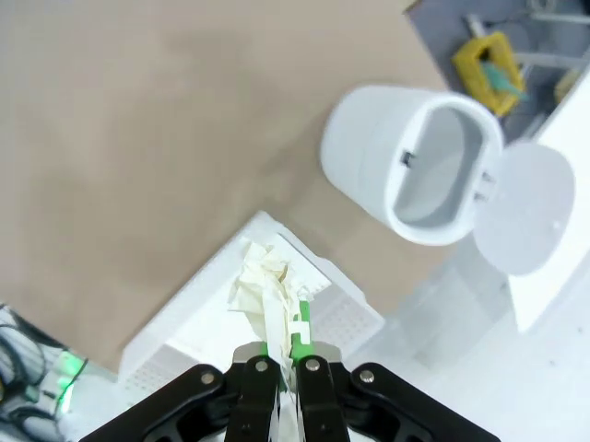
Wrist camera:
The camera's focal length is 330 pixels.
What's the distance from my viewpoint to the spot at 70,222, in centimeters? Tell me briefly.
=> The spot at 70,222 sits about 30.2 cm away.
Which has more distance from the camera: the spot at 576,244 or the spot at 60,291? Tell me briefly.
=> The more distant is the spot at 576,244.
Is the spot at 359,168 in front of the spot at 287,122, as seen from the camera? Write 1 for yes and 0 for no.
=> 1
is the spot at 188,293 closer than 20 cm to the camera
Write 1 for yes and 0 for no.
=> 0
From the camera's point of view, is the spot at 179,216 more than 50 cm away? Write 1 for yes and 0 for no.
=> 0
